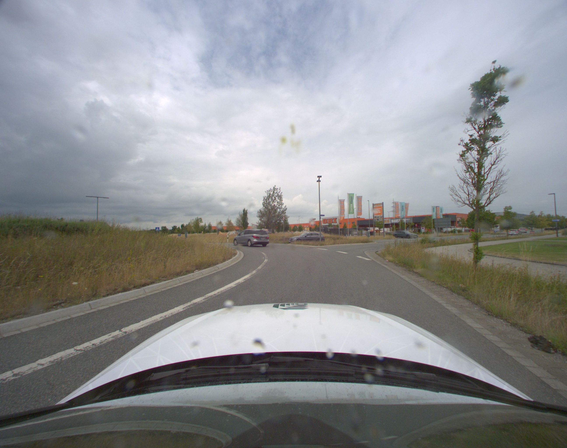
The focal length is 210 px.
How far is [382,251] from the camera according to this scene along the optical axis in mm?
13042

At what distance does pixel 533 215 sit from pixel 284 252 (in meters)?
63.4

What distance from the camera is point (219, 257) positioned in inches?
378

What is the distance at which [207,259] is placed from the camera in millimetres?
8924

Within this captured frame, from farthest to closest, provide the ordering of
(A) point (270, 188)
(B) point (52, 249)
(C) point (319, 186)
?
1. (A) point (270, 188)
2. (C) point (319, 186)
3. (B) point (52, 249)

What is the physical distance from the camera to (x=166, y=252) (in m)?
9.46

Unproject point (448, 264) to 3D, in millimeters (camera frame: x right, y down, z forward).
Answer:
(5511, 1419, 7283)

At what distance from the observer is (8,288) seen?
15.9 ft

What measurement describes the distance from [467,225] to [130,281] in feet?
127

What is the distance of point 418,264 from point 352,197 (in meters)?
39.1

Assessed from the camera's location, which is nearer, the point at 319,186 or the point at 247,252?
the point at 247,252

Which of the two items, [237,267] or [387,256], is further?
[387,256]

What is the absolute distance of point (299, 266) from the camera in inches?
330

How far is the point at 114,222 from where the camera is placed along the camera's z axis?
11.8 m

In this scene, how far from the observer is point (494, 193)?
5915 mm

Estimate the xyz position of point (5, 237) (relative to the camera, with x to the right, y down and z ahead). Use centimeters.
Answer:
(-1005, 53, 755)

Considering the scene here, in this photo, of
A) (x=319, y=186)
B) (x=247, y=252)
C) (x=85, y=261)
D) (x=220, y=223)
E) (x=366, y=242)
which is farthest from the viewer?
(x=220, y=223)

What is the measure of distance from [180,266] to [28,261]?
387 centimetres

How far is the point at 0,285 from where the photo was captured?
15.6 feet

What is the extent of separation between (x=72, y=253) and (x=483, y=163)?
13719 mm

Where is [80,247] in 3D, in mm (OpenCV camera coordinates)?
(-7900, 916, 8091)

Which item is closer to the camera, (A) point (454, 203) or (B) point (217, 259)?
(A) point (454, 203)

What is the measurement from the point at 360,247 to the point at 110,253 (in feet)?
59.5
